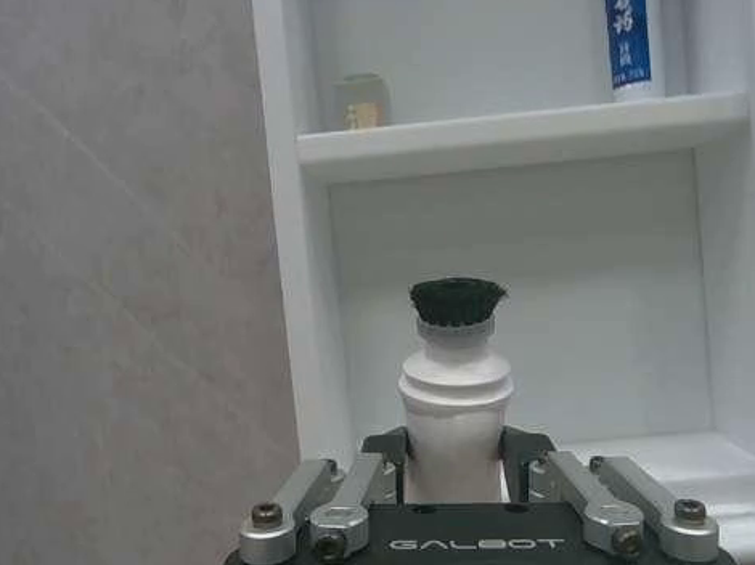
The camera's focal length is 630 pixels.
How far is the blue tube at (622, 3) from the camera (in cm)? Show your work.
Real size: about 2.6 cm
Opposite edges: (606, 5), (647, 2)
Size in pixels = sqrt((647 - 606)^2 + (5 - 2)^2) = 41 px
Depth = focal length * real size / size in pixels = 630 * 2.6 / 41 = 40.0 cm
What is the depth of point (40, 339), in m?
0.48
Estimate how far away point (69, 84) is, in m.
0.47
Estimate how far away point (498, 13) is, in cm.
44.2
